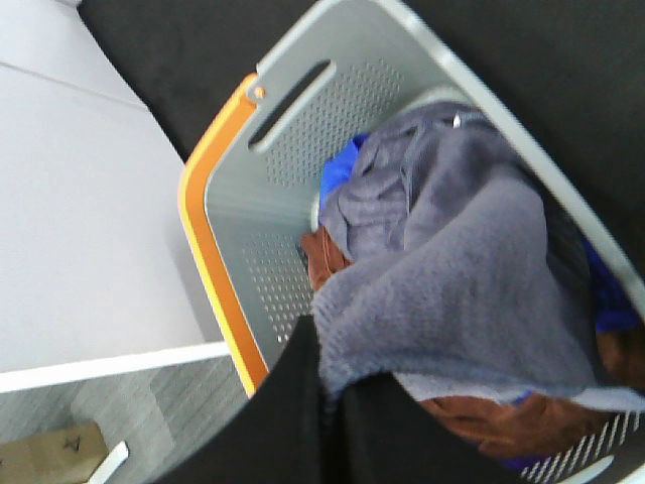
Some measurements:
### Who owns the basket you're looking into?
Can't tell from the photo.

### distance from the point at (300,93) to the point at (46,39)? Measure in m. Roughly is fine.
0.47 metres

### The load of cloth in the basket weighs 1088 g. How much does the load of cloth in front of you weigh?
The load of cloth weighs 1088 g.

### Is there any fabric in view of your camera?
Yes, there is.

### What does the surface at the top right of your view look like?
It is a dark, nearly black surface.

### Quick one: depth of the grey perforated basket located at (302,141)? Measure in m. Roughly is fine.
0.54 metres

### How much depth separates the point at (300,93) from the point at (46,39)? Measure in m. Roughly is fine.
0.23 metres

